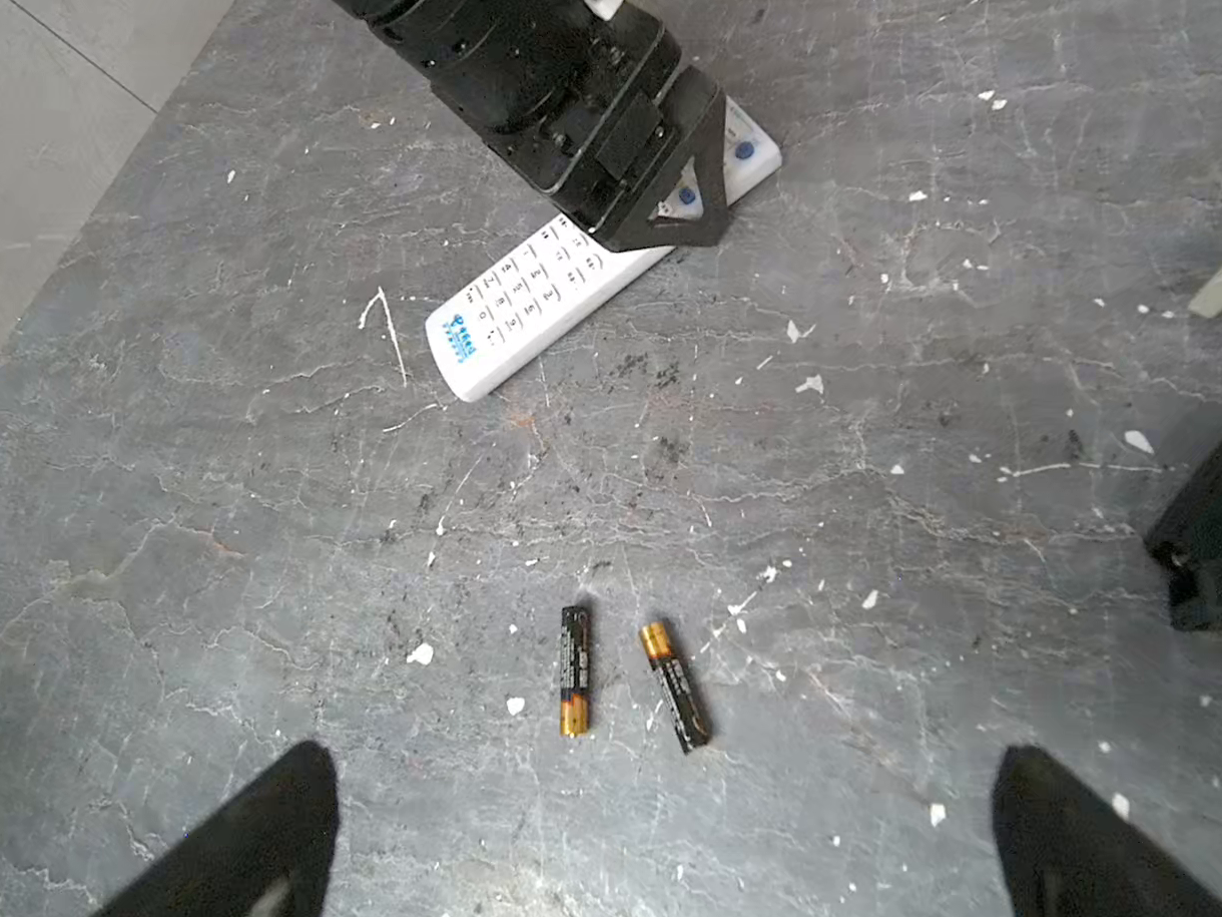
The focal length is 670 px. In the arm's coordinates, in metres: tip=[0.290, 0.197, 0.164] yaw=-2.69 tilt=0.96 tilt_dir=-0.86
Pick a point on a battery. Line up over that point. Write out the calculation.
Battery: pixel (687, 717)
Going straight down, the gripper lands at: (817, 751)
Error right in the picture ~ -0.044 m
Error up in the picture ~ 0.010 m
Picture right, in the arm's axes = (cos(yaw), sin(yaw)) = (cos(-2.69), sin(-2.69)) = (-0.900, -0.436)
Picture up, in the arm's axes = (-sin(yaw), cos(yaw)) = (0.436, -0.900)
Move = error right * picture right + error up * picture up = -0.044 * (-0.900, -0.436) + 0.010 * (0.436, -0.900) = (0.044, 0.010) m
Target = tip + move = (0.290, 0.197) + (0.044, 0.010) = (0.334, 0.207) m
Distance to move = sqrt(0.044**2 + 0.010**2) = 0.045 m
Lined up before moving (within 0.02 m)? 0.045 >= 0.02, so no
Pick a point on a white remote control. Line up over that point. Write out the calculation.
White remote control: pixel (561, 274)
Going straight down, the gripper lands at: (817, 751)
Error right in the picture ~ -0.097 m
Error up in the picture ~ 0.186 m
Picture right, in the arm's axes = (cos(yaw), sin(yaw)) = (cos(-2.69), sin(-2.69)) = (-0.900, -0.436)
Picture up, in the arm's axes = (-sin(yaw), cos(yaw)) = (0.436, -0.900)
Move = error right * picture right + error up * picture up = -0.097 * (-0.900, -0.436) + 0.186 * (0.436, -0.900) = (0.168, -0.125) m
Target = tip + move = (0.290, 0.197) + (0.168, -0.125) = (0.458, 0.072) m
Distance to move = sqrt(0.168**2 + (-0.125)**2) = 0.209 m
Lined up before moving (within 0.02 m)? 0.209 >= 0.02, so no
